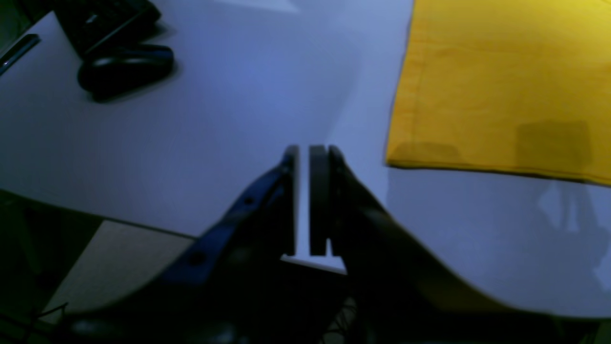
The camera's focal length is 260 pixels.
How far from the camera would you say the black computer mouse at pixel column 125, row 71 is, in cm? around 30.9 centimetres
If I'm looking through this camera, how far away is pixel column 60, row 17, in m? around 0.441 metres
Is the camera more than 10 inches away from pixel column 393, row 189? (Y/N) N
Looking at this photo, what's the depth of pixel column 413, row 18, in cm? around 33.4 centimetres
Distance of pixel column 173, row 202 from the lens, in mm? around 215 millimetres
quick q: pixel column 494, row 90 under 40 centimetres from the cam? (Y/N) Y
